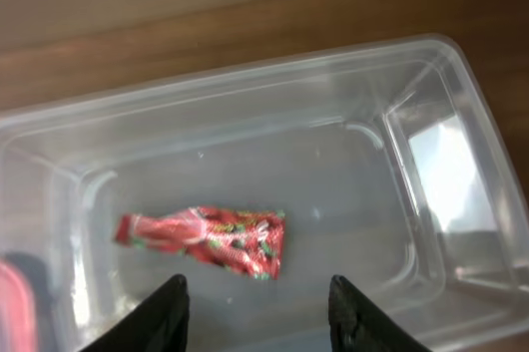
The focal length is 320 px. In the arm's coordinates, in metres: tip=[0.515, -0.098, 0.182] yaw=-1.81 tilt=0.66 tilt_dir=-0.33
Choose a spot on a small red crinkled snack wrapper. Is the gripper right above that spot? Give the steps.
Small red crinkled snack wrapper: at (232, 237)
Spot straight below the gripper: (244, 262)
Error right in the picture ≈ -0.011 m
Error up in the picture ≈ 0.019 m
Picture right, in the arm's axes = (cos(yaw), sin(yaw)) = (cos(-1.81), sin(-1.81)) = (-0.237, -0.972)
Picture up, in the arm's axes = (-sin(yaw), cos(yaw)) = (0.972, -0.237)
Move = error right × picture right + error up × picture up = -0.011 × (-0.237, -0.972) + 0.019 × (0.972, -0.237) = (0.021, 0.006) m
Goal = tip + move = (0.515, -0.098) + (0.021, 0.006) = (0.536, -0.092) m
Length of the move = √(0.021² + 0.006²) = 0.022 m
Lined up (within 0.02 m)? 0.022 ≥ 0.02, so no
